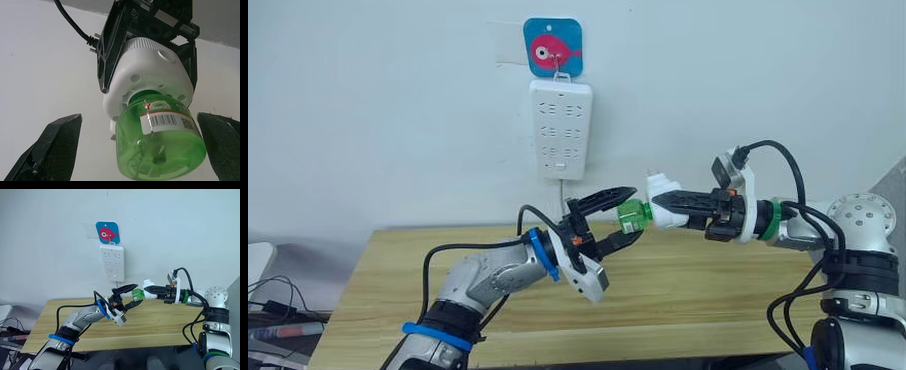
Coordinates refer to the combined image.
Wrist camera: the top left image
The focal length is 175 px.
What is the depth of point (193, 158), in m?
0.091
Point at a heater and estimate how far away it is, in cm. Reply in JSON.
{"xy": [147, 77], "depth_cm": 10.1}
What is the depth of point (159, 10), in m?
0.128
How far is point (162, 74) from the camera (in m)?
0.101
